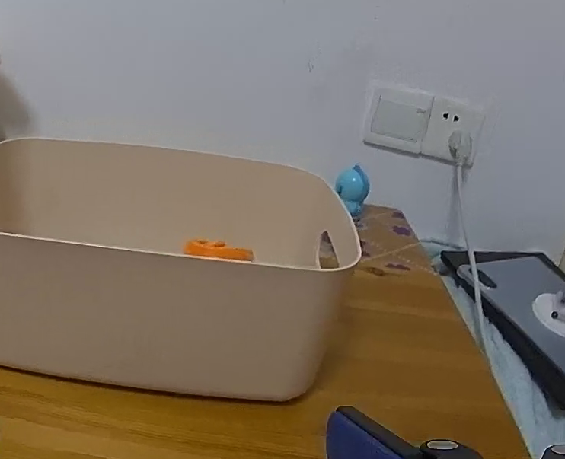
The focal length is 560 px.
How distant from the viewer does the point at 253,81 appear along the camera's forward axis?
74.3cm

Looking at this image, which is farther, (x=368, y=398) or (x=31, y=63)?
(x=31, y=63)

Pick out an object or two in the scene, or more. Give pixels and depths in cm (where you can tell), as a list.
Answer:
- round wooden table (173, 456): 33.0 cm
- wall socket (424, 121): 77.8 cm
- small blue toy (353, 187)
- beige plastic bin (142, 326): 33.8 cm

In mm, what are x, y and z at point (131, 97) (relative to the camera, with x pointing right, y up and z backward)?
(-199, 182, -737)

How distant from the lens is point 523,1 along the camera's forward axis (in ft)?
2.35

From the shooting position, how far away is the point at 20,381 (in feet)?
1.17

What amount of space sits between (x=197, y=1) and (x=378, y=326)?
46.3 cm

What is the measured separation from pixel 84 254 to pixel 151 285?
43 millimetres

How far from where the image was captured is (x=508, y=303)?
0.70 m

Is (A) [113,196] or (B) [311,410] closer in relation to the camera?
(B) [311,410]

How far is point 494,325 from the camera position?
0.69 m

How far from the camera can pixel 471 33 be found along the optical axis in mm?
733

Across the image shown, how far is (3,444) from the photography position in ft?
1.00

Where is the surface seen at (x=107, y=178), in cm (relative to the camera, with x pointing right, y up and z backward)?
(-15.7, 4.8, -49.8)

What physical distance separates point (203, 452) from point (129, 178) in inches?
10.39

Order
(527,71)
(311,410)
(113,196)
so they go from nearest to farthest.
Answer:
(311,410), (113,196), (527,71)

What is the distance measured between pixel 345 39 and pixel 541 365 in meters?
0.47

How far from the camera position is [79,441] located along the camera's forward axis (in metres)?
0.32
